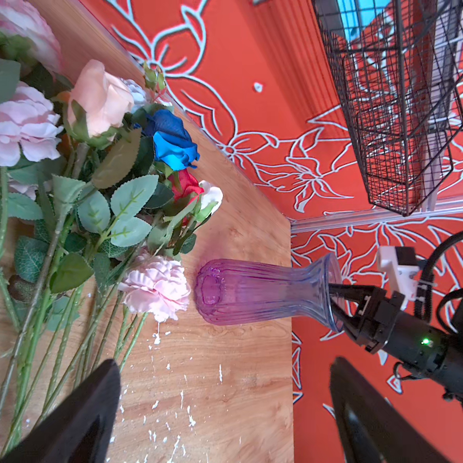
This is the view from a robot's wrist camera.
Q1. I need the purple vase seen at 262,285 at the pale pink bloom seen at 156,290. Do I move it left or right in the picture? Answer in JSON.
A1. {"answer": "left"}

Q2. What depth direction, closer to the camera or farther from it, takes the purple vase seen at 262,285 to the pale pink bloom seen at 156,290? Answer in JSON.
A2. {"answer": "closer"}

